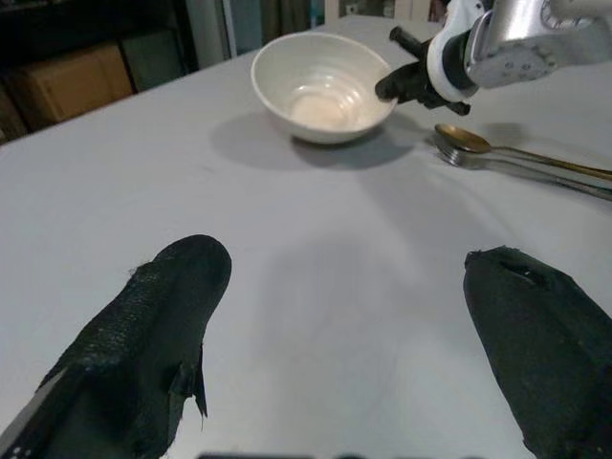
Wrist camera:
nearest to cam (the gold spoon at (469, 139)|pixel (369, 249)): pixel (369, 249)
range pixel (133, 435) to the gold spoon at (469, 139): 45.2cm
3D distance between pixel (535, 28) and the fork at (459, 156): 16.6cm
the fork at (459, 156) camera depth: 42.0cm
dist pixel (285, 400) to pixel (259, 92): 30.3cm
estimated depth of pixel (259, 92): 40.5cm
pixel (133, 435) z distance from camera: 6.2cm
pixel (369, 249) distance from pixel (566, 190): 21.4cm
